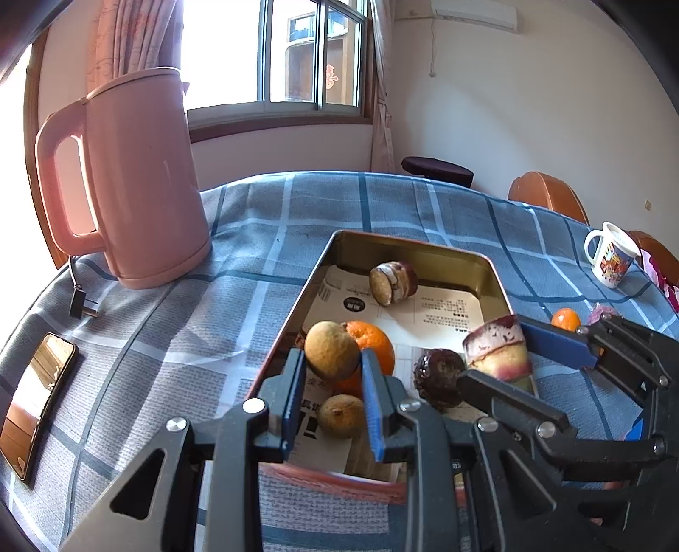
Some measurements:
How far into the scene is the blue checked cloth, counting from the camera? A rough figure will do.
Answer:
171 millimetres
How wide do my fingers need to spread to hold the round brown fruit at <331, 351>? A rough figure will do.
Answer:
28 millimetres
